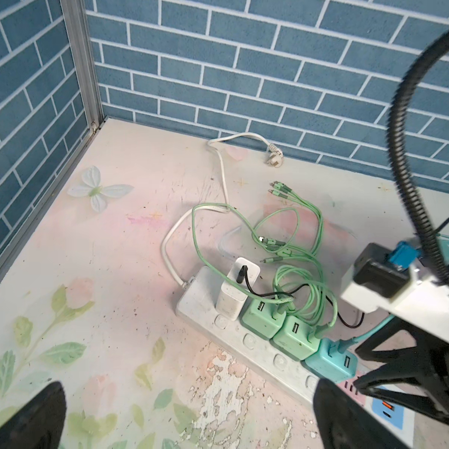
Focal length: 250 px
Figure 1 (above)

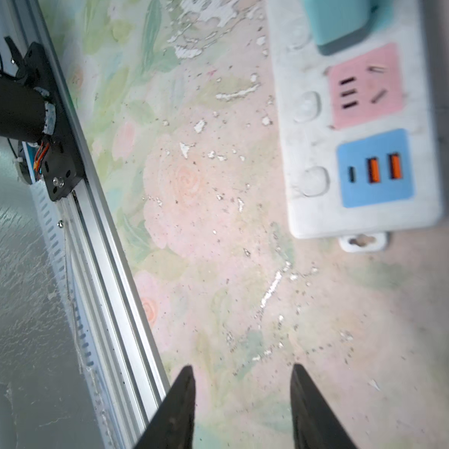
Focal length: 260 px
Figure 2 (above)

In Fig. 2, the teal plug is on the right.
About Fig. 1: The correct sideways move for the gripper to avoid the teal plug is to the left.
